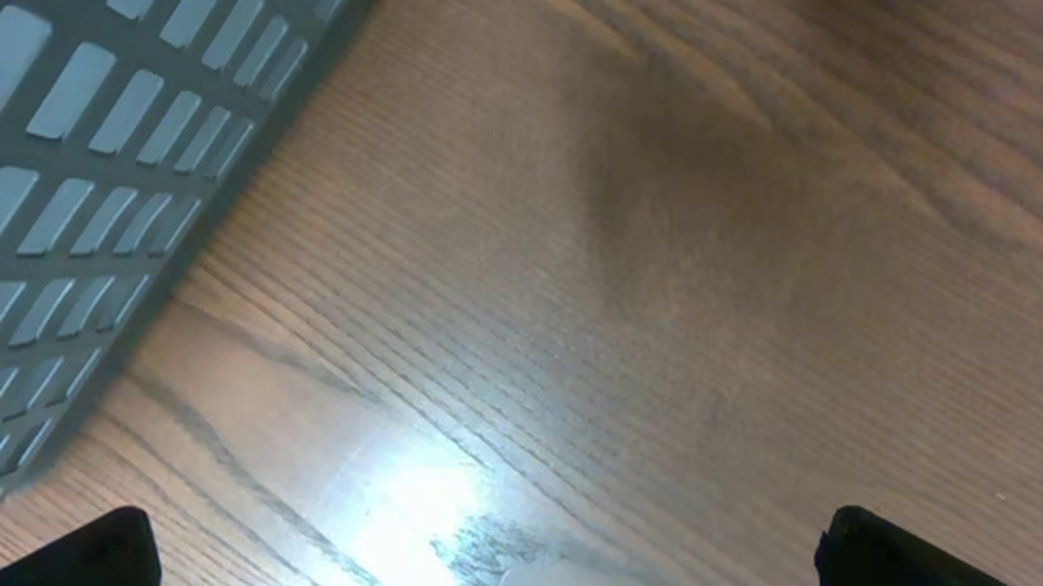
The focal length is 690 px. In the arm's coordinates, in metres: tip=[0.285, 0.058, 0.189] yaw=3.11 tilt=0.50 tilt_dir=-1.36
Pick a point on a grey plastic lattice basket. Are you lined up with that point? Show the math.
Grey plastic lattice basket: at (58, 69)
Where the gripper would land: (538, 399)
Gap right in the image ~ -0.107 m
Gap up in the image ~ 0.090 m
Image right, in the arm's axes = (cos(yaw), sin(yaw)) = (cos(3.11), sin(3.11)) = (-1.000, 0.032)
Image up, in the arm's axes = (-sin(yaw), cos(yaw)) = (-0.032, -1.000)
Move = gap right * image right + gap up * image up = -0.107 * (-1.000, 0.032) + 0.090 * (-0.032, -1.000) = (0.104, -0.093) m
Target = tip + move = (0.285, 0.058) + (0.104, -0.093) = (0.389, -0.035) m
Distance to move = sqrt(0.104**2 + (-0.093)**2) = 0.140 m
Lined up (within 0.02 m)? 0.140 >= 0.02, so no
